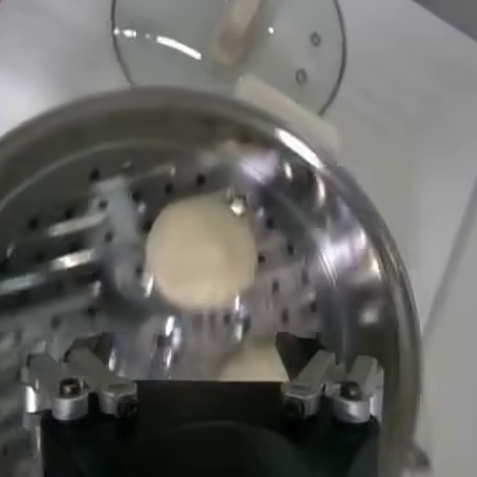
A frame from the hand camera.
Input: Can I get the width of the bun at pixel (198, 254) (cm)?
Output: Approx. 7.3 cm.
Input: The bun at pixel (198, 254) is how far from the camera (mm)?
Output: Approx. 268 mm.
